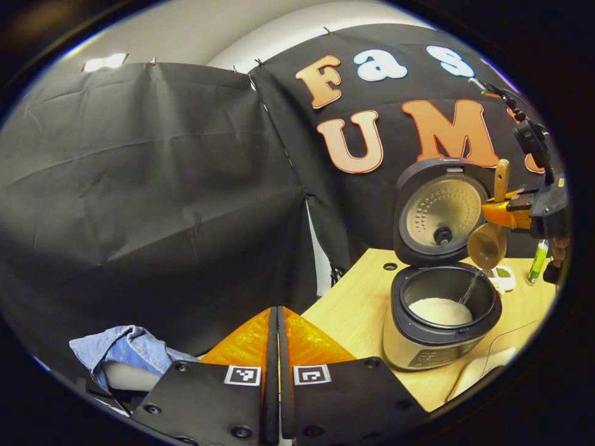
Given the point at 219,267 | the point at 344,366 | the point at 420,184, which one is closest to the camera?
the point at 344,366

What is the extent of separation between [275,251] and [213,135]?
71.1 cm

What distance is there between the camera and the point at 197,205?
0.65 m

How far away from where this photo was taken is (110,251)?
39.7 centimetres

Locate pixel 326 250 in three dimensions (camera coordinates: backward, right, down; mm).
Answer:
(-1274, 195, 203)

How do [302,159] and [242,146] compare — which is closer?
[242,146]

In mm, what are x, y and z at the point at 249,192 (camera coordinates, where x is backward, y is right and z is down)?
(-854, -212, -157)

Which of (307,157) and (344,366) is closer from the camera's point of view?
(344,366)

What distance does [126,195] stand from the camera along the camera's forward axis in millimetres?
449

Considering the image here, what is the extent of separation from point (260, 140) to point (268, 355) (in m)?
1.07

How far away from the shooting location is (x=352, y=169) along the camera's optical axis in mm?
894

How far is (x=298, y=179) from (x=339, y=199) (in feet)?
0.93

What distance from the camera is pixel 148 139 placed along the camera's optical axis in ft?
1.65

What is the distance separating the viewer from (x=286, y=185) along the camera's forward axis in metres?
1.07

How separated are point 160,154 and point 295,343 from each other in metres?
0.76

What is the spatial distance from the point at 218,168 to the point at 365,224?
2.561 feet

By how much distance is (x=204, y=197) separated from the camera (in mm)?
675

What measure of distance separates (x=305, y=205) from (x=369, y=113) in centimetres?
70.4

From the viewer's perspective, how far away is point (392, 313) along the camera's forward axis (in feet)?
1.02

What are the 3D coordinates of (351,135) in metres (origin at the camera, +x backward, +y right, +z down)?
(-0.817, 0.261, -0.455)

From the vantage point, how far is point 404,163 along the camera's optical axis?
701 millimetres

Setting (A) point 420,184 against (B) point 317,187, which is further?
(B) point 317,187

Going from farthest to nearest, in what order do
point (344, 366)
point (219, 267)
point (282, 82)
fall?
point (282, 82)
point (219, 267)
point (344, 366)
